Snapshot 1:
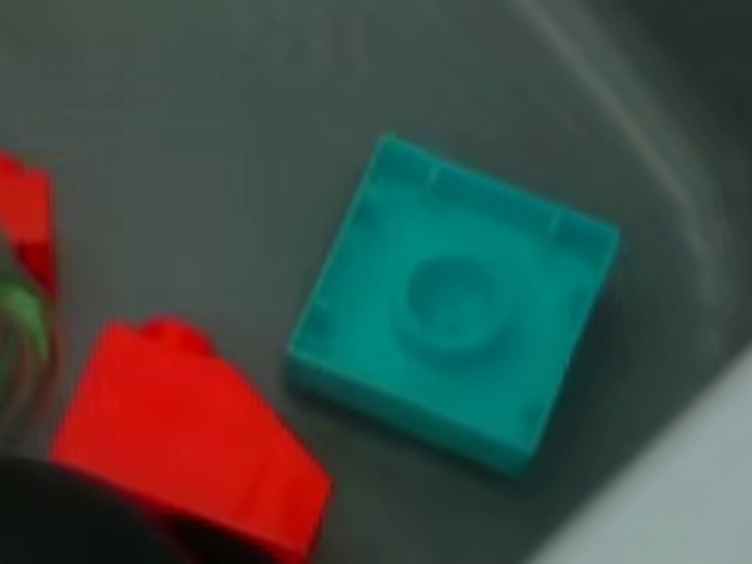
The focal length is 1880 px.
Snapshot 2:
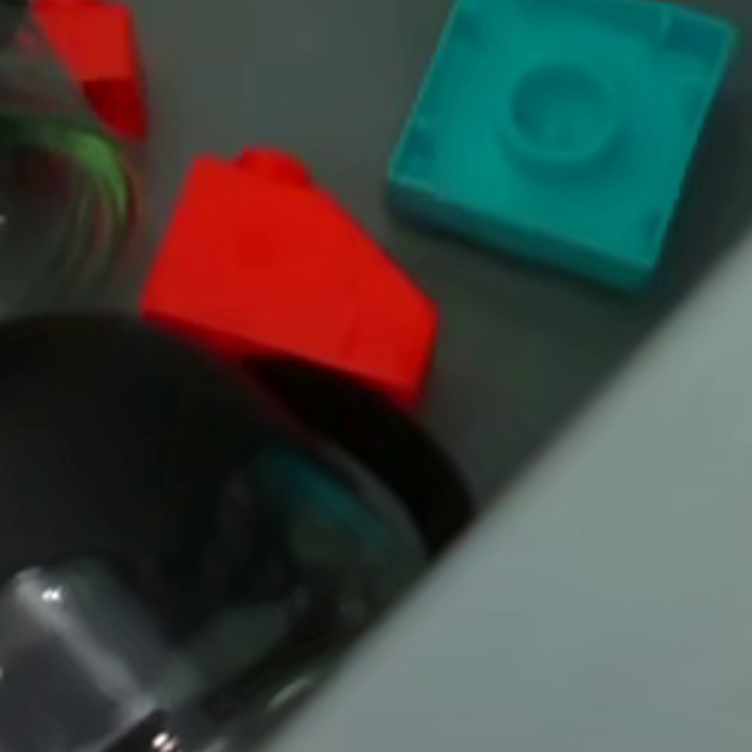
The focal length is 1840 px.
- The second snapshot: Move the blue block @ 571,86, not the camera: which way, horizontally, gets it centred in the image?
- left
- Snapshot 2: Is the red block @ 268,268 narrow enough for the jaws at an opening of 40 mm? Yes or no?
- yes
